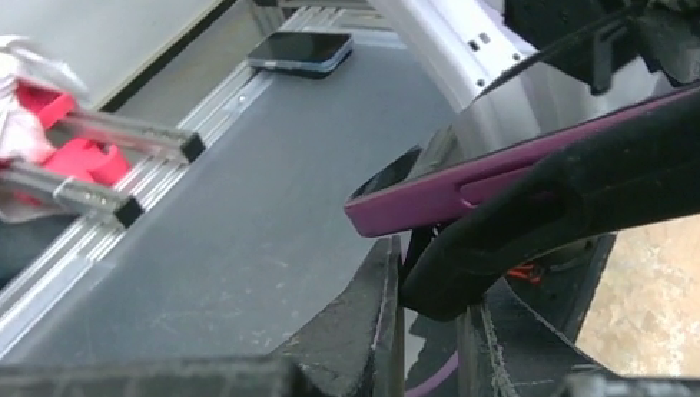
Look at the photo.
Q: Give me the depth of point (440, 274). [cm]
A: 10.4cm.
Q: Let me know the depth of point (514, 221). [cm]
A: 8.3cm.
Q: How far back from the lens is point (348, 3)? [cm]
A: 97.1cm.
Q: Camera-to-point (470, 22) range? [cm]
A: 41.6cm.
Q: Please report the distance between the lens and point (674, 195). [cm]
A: 5.7cm.
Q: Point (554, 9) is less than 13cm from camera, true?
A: No.
